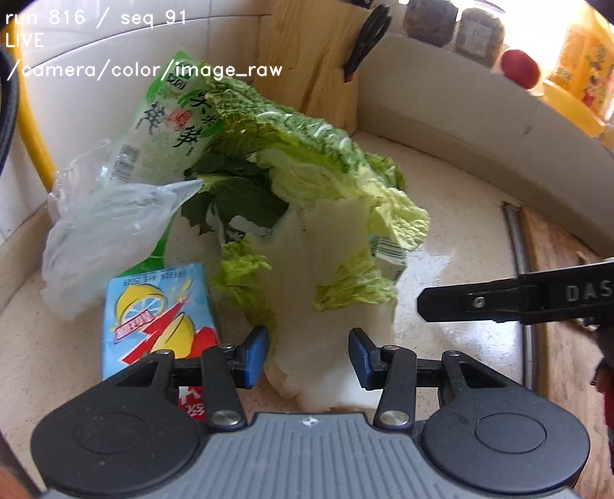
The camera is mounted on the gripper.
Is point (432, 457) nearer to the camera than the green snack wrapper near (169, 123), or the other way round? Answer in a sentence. Between the green snack wrapper near (169, 123) and point (432, 457), the one that comes first in depth is point (432, 457).
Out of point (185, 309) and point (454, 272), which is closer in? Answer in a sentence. Comparing how far point (185, 309) and point (454, 272) are from the camera, the nearer is point (185, 309).
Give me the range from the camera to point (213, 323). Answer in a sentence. The camera's distance to point (213, 323) comes out to 5.5in.
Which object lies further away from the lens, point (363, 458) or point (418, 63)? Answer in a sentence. Comparing point (363, 458) with point (418, 63), the object at greater depth is point (418, 63).
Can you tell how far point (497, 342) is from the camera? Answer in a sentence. In this image, the depth of point (497, 342) is roughly 7.3in.
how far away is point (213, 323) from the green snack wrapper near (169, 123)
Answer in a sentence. The distance from the green snack wrapper near (169, 123) to point (213, 323) is 6.0in.
